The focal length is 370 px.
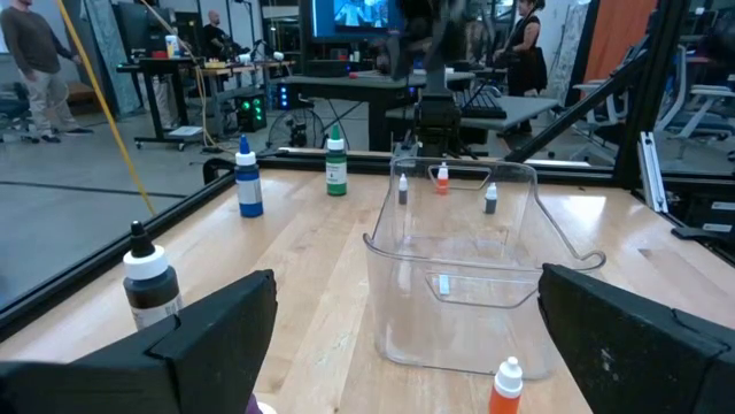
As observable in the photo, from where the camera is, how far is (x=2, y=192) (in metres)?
2.75

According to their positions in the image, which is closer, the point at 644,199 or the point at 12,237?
the point at 644,199

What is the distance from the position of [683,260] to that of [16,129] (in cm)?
538.9

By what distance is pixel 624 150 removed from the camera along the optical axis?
650 mm

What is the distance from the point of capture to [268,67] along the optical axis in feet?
13.80

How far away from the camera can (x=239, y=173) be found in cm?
51.9

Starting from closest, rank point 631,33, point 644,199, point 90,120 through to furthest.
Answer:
point 644,199 → point 631,33 → point 90,120

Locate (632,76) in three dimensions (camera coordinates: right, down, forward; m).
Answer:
(0.433, -0.222, 0.609)

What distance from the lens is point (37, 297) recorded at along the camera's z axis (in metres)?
0.35

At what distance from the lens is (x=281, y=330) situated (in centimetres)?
33.1

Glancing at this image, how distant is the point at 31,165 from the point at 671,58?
4524mm

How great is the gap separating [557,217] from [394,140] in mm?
606

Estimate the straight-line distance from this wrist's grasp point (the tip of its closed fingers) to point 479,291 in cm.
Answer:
16.9

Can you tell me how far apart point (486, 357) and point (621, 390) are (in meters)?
0.23

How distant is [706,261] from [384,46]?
496mm

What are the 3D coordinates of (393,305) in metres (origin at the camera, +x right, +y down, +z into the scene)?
(0.017, 0.073, 0.287)

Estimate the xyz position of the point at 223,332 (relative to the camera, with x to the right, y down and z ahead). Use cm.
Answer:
(-3.0, 2.5, 7.5)

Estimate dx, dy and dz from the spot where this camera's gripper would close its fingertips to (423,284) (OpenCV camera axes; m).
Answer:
(0.028, 0.035, 0.160)

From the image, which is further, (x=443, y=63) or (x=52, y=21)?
(x=52, y=21)

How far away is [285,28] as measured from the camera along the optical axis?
4278mm

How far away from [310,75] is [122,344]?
1.26 metres

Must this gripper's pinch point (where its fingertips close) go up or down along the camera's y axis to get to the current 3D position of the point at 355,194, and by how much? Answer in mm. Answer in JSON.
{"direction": "up", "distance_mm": 45}

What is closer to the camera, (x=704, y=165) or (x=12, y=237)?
(x=12, y=237)

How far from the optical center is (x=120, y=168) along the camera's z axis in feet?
10.75

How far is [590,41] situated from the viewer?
12.722ft

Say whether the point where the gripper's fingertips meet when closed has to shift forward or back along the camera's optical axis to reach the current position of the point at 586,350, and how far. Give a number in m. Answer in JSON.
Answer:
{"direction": "back", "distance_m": 0.025}

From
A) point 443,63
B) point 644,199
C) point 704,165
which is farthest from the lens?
point 704,165
